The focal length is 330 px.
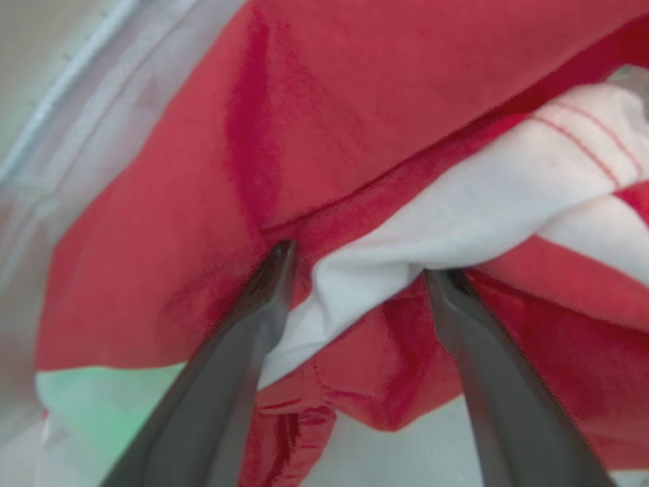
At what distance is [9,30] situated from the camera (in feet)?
0.69

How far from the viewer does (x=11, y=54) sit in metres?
0.21

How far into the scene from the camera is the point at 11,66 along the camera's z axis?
207 mm

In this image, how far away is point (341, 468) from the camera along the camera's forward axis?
13.3 centimetres

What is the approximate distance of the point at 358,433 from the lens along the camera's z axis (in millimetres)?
133

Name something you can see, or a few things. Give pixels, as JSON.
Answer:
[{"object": "clothing", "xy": [391, 101]}]

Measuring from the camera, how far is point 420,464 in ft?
0.42

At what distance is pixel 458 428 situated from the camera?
0.411ft

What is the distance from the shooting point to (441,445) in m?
0.13

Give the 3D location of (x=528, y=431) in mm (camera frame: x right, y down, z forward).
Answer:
(37, 34, 54)
